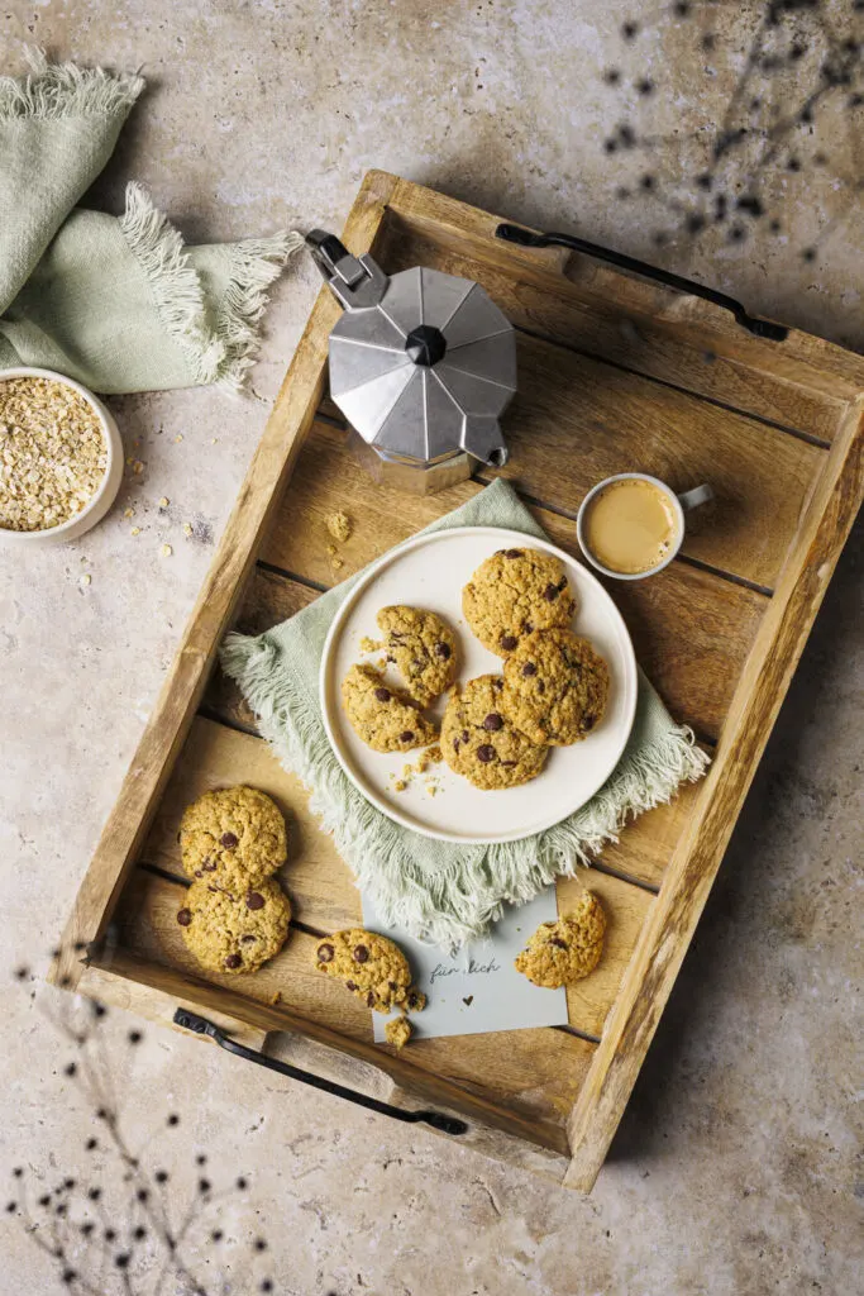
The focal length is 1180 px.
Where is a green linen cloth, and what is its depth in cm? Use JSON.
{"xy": [416, 859], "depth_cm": 73.0}
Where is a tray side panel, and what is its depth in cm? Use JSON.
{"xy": [211, 614], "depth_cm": 71.1}
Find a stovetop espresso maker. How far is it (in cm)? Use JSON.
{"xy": [418, 370], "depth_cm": 62.4}
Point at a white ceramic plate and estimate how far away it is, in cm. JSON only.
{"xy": [443, 596], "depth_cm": 73.3}
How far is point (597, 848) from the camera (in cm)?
73.3
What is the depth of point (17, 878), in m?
0.797
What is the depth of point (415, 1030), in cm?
73.9
